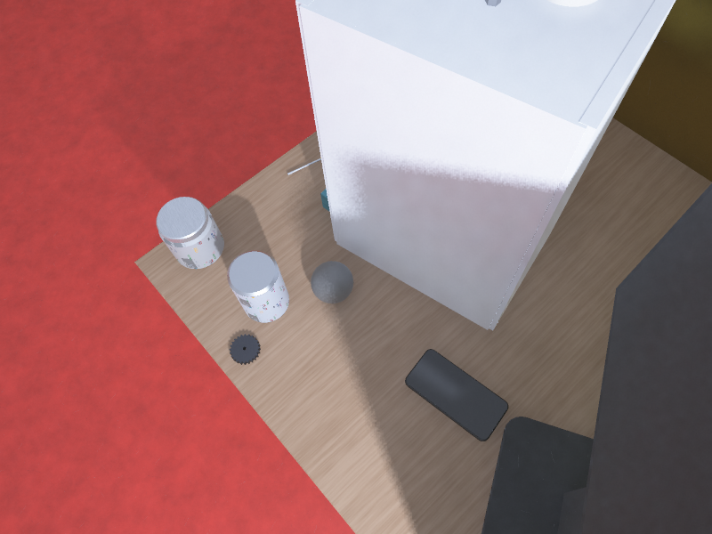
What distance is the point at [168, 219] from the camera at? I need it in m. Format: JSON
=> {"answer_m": 0.836}
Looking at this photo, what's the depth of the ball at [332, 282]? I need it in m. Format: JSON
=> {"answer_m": 0.816}
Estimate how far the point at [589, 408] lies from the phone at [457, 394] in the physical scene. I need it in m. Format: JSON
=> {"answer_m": 0.189}
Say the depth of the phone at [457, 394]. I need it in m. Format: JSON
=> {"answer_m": 0.787}
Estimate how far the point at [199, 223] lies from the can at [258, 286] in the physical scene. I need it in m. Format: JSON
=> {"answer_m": 0.151}
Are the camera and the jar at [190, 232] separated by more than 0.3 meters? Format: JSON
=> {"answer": true}
